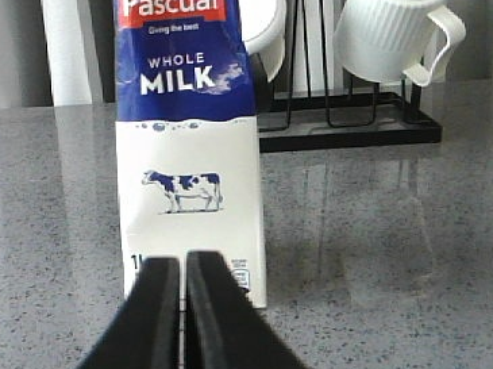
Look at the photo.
Distance from the claw tips to the milk is estimated at 20 centimetres.
